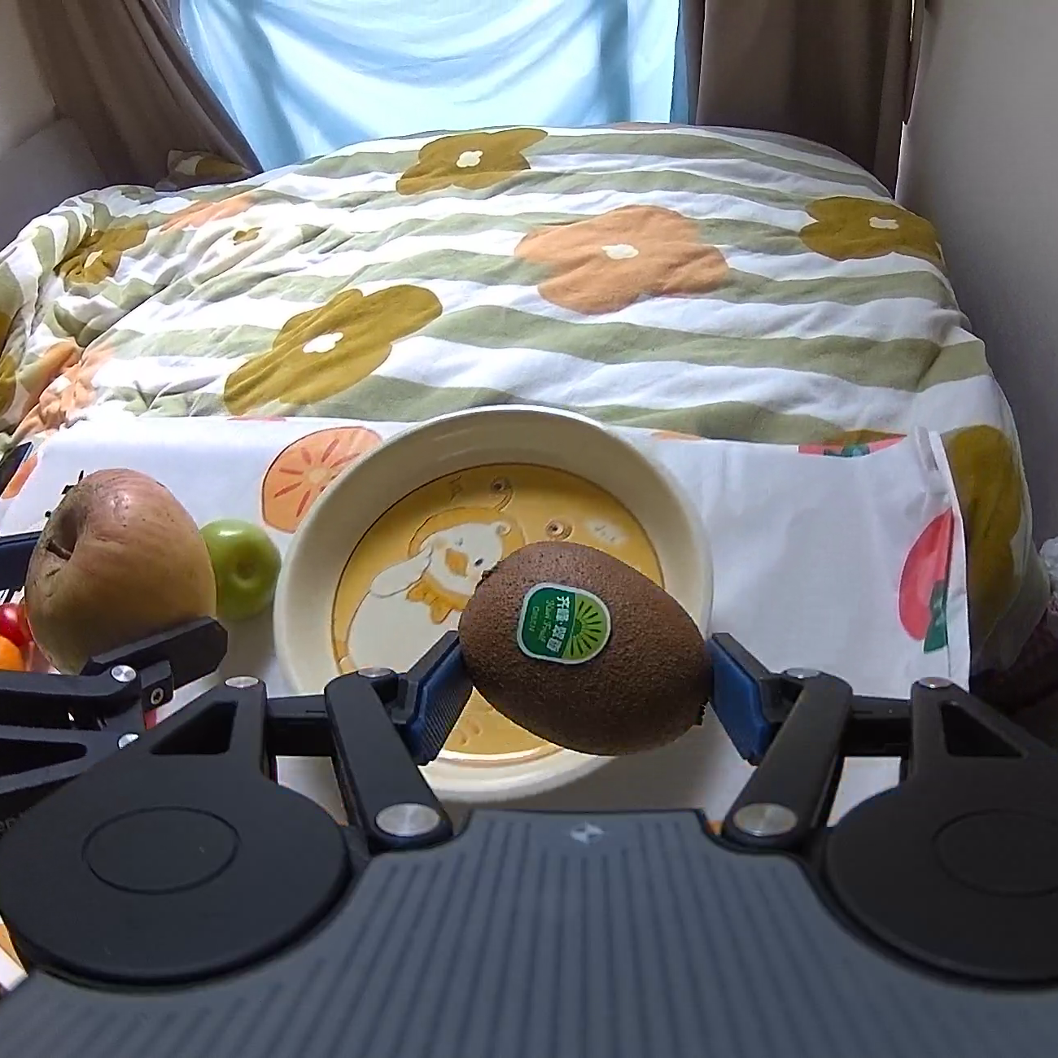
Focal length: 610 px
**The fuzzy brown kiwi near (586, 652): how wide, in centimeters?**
Approx. 5.6 cm

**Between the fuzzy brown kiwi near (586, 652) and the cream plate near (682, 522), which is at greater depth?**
The cream plate

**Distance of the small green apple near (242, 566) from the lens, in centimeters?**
Approx. 26.9 cm

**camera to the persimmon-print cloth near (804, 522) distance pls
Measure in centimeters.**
Approx. 30.5 cm

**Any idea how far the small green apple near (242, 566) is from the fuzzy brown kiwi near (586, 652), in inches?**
Approx. 8.9 in

